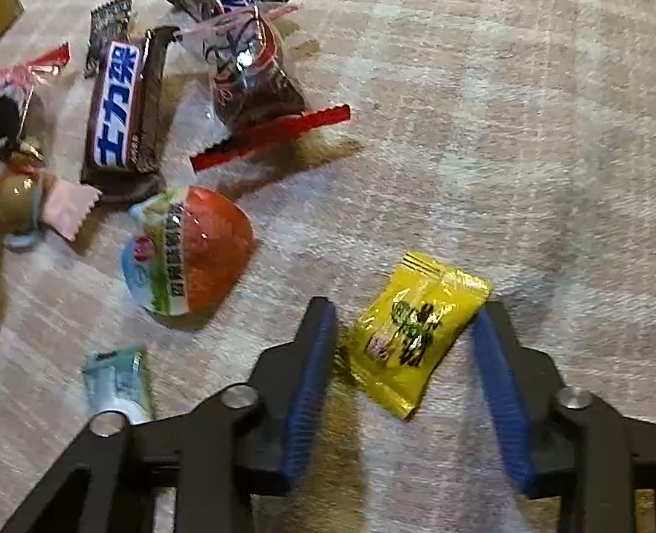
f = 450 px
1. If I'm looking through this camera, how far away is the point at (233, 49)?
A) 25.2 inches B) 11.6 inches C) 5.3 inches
C)
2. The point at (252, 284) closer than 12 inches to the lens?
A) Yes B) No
A)
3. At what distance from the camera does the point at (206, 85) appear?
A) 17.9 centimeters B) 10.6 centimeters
A)
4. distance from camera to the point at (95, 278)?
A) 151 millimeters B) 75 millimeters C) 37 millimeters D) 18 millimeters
A)
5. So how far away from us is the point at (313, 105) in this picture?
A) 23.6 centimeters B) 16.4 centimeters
B)
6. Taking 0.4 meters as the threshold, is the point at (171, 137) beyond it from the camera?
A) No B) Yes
A)
